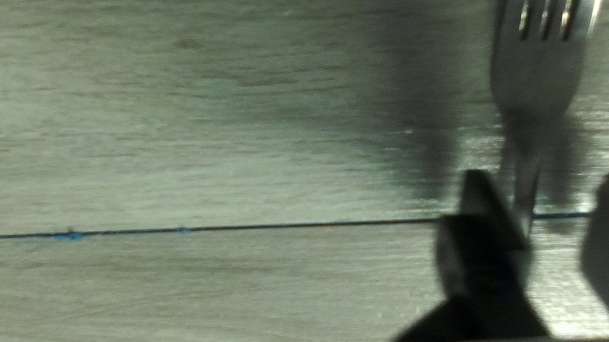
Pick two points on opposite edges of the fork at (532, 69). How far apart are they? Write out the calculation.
Real size ~ 2.4 cm
Edge pixels: (492, 58), (578, 82)
Apparent size = sqrt((578 - 492)**2 + (82 - 58)**2) = 89 px
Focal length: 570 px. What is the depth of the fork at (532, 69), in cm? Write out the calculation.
Depth = focal length * real size / apparent size = 570 * 2.4 / 89 = 15.4 cm
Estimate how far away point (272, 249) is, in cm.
17.4
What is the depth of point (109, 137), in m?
0.161
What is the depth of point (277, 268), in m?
0.176
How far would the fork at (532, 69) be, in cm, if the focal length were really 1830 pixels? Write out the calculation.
Depth = focal length * real size / apparent size = 1830 * 2.4 / 89 = 49.3 cm
